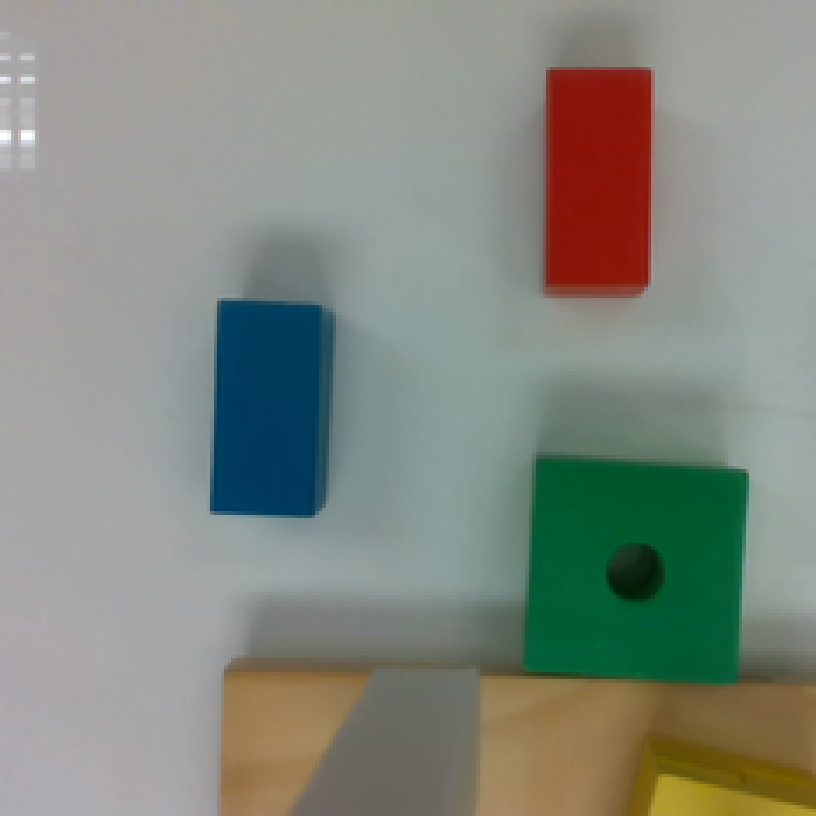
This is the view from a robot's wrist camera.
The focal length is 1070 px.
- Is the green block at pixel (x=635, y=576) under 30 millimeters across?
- no
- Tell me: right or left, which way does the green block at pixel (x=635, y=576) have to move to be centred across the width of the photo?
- left
